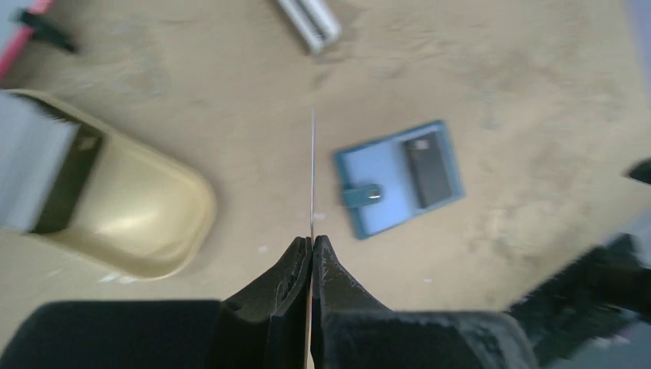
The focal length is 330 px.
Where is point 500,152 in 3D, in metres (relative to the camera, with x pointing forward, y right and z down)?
(0.453, 0.234, -0.048)

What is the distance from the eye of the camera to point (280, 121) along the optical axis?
352mm

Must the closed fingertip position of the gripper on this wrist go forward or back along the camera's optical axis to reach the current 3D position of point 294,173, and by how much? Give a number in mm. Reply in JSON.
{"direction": "forward", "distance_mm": 209}

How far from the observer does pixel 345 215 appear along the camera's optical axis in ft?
1.239

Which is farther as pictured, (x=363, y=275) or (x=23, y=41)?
(x=363, y=275)

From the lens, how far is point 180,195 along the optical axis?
0.320 m

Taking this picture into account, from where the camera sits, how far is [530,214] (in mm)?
474

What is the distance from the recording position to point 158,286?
315mm

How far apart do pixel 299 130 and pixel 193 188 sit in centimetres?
12.4

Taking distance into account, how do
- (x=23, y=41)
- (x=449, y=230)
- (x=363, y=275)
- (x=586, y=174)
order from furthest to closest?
(x=586, y=174)
(x=449, y=230)
(x=363, y=275)
(x=23, y=41)

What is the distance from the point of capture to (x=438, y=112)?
41.9cm

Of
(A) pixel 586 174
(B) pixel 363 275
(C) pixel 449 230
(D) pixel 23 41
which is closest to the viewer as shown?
(D) pixel 23 41

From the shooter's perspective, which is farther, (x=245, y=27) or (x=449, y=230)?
(x=449, y=230)

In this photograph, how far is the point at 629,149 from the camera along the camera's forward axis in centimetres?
54.5

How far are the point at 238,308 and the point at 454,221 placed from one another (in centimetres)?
40.4

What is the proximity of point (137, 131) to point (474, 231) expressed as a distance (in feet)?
1.352

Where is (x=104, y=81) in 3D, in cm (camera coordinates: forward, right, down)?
(29.8, -20.7, -9.7)

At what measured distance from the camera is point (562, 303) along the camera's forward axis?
482mm

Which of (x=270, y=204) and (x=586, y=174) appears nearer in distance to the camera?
(x=270, y=204)

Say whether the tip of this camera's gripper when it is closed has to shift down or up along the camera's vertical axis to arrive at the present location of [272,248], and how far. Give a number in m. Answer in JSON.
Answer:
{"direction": "down", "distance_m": 0.040}

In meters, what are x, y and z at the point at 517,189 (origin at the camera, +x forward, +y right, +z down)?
(0.465, 0.266, 0.002)

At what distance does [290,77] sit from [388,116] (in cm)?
12.3

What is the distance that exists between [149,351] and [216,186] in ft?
1.043

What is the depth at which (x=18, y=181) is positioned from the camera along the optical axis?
0.758 ft

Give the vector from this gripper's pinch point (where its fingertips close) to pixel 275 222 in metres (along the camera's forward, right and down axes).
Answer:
(0.203, -0.051, 0.012)

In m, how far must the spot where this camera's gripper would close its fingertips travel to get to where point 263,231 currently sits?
0.210

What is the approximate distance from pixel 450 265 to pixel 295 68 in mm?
310
